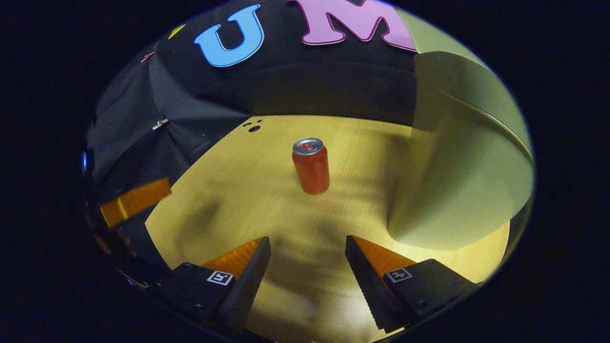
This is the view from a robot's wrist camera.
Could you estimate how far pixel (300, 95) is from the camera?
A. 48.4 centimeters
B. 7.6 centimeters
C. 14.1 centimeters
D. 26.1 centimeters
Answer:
A
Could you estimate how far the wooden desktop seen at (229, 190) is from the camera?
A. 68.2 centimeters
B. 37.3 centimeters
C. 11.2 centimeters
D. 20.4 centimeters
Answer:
B
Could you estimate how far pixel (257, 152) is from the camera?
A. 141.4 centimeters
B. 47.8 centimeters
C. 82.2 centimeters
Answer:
B
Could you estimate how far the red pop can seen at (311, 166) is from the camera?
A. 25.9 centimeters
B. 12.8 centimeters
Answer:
A
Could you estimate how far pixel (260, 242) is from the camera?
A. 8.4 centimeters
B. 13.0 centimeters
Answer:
B
